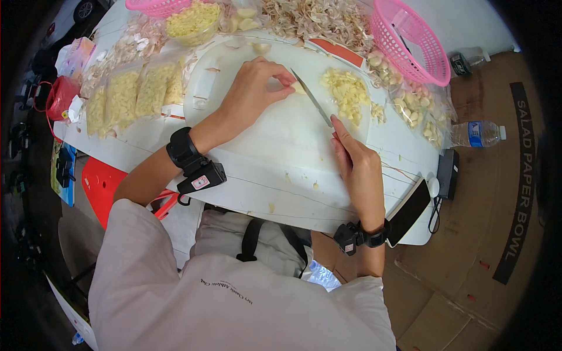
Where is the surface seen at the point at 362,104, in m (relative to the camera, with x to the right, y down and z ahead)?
(0.153, -0.126, 0.276)

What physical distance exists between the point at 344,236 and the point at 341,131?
0.163m

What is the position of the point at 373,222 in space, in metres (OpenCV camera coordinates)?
(0.149, 0.071, 0.241)

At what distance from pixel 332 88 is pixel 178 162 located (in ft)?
0.868

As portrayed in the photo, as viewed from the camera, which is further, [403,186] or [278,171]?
[403,186]

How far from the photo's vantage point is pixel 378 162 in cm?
21.7

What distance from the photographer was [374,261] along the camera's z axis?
285 millimetres

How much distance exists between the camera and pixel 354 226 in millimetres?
277

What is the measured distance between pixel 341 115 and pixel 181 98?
0.873 ft

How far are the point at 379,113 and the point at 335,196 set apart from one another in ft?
0.603

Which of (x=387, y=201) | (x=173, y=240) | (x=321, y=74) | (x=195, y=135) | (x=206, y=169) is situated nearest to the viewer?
(x=195, y=135)

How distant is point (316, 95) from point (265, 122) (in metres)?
0.098

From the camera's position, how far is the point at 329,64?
0.271 metres

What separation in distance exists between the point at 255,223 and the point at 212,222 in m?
0.110

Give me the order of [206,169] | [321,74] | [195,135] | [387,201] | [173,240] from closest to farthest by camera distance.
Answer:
[195,135] → [206,169] → [321,74] → [387,201] → [173,240]

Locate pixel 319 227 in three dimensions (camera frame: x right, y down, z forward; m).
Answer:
(0.075, 0.089, 0.296)

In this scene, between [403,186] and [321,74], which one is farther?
[403,186]

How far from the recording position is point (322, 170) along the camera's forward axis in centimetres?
28.8

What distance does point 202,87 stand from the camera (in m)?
0.251

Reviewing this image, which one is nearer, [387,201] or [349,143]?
[349,143]

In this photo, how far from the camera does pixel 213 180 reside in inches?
9.15

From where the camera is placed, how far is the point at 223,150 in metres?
0.266

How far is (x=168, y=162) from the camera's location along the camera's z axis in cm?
21.1
